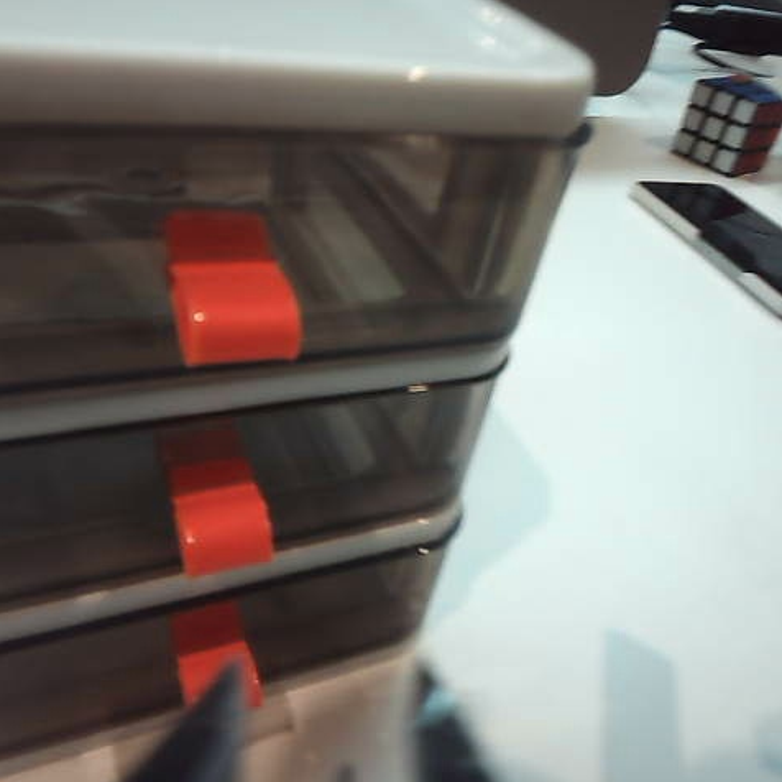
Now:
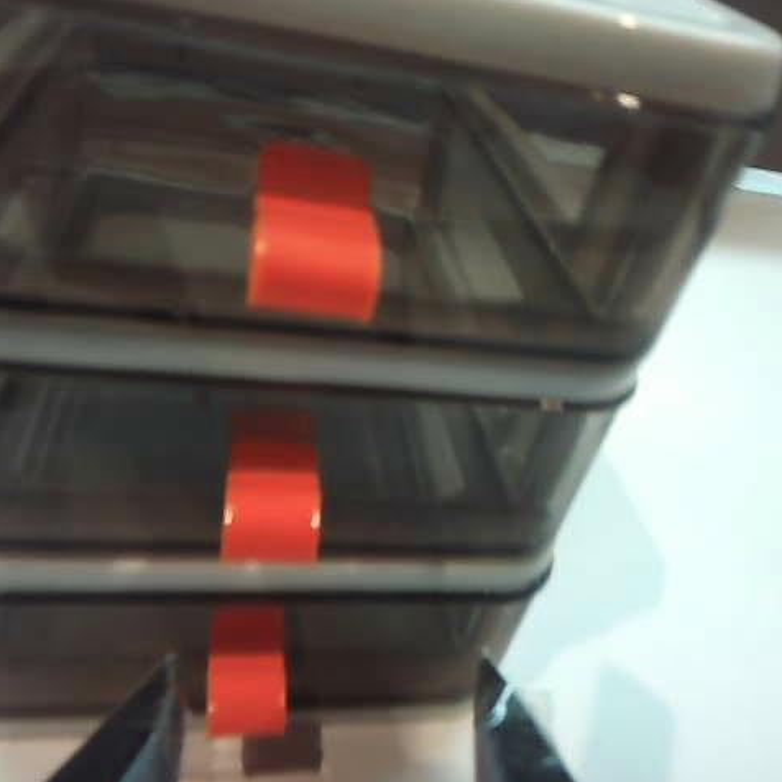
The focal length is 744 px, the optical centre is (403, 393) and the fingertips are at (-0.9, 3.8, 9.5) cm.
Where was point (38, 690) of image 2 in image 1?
[16, 728]
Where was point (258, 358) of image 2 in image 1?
[187, 398]
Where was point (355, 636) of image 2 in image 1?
[304, 608]
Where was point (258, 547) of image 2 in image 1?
[219, 558]
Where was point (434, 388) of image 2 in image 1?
[344, 390]
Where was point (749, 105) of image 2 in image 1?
[568, 126]
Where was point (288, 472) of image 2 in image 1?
[229, 487]
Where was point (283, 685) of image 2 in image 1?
[252, 666]
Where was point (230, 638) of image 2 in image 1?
[193, 637]
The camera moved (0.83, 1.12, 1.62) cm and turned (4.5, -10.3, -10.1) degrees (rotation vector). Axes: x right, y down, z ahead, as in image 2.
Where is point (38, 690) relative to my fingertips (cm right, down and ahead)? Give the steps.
Match in image 1: (16, 728)
Lens distortion: small
Without the rotation = (16, 728) rotated by (-4.5, 10.3, 10.1) degrees = (109, 711)
Parallax in x = 109 - 38 = 71 px
Pixels from centre = 109 - 403 = -294 px
Depth = (focal length * move right - pixels from centre * move ahead) / parallax = (744 * 0.83 - (-294) * 1.62) / 71 = (617.52 - (-476.28)) / 71 = 1093.8 / 71 = 15.4 cm
Right of the camera = (x - centre x) * depth / focal length = (38 - 403) * 15.4 / 744 = -7.6 cm
Down from the camera = (y - centre y) * depth / focal length = (690 - 393) * 15.4 / 744 = 6.1 cm
Offset = (right, down, depth) - fingertips = (-7.6, 6.1, 15.4) - (-0.9, 3.8, 9.5) = (-6.7, 2.3, 5.9) cm
Between the fingers? no
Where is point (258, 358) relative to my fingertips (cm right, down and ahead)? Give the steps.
Match in image 1: (187, 398)
Lens distortion: small
Without the rotation = (187, 398) rotated by (-4.5, 10.3, 10.1) degrees = (323, 430)
Parallax in y = 430 - 358 = 72 px
Pixels from centre = 430 - 393 = 37 px
Depth = (focal length * move down - pixels from centre * move ahead) / parallax = (744 * 1.12 - 37 * 1.62) / 72 = (833.28 - 59.94) / 72 = 773.34 / 72 = 10.7 cm
Right of the camera = (x - centre x) * depth / focal length = (258 - 403) * 10.7 / 744 = -2.1 cm
Down from the camera = (y - centre y) * depth / focal length = (358 - 393) * 10.7 / 744 = -0.5 cm
Offset = (right, down, depth) - fingertips = (-2.1, -0.5, 10.7) - (-0.9, 3.8, 9.5) = (-1.2, -4.3, 1.2) cm
Between the fingers? no
